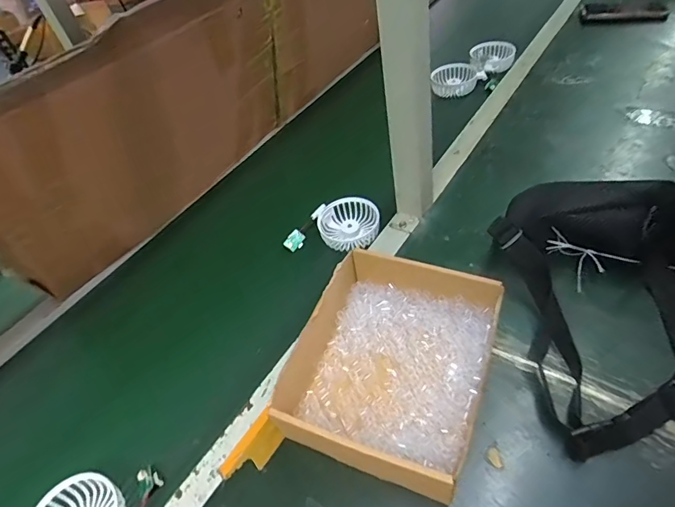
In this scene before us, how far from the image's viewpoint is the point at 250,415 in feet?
1.54

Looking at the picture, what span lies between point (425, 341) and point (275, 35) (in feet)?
1.87

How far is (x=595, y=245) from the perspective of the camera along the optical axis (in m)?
0.51

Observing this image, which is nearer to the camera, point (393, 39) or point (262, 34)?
point (393, 39)

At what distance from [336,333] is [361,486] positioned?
15.7 cm

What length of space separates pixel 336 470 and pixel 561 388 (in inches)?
9.32

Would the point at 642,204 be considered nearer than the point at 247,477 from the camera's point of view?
No

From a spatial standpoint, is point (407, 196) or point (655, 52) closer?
point (407, 196)

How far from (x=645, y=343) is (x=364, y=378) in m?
0.29

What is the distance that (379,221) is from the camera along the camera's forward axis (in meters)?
0.64

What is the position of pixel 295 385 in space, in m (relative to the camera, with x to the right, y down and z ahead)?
(-0.042, 0.132, 0.439)

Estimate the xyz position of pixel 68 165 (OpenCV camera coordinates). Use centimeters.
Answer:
(-33.6, -11.0, 55.1)

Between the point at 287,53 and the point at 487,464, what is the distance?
0.71 metres

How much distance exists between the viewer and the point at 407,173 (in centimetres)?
58.0

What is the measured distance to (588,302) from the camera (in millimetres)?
486

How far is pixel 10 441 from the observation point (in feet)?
2.14

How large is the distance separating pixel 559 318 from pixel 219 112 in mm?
553

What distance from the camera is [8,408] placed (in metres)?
0.65

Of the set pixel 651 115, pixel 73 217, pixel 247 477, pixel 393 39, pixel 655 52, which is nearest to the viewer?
pixel 247 477

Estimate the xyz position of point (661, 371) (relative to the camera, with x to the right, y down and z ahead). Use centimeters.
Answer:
(31.5, 11.5, 42.8)

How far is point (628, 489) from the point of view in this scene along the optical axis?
1.227 ft

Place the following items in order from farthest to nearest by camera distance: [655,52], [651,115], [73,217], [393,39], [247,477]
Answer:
[655,52]
[651,115]
[73,217]
[393,39]
[247,477]

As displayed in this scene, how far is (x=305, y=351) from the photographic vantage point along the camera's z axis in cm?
45.7
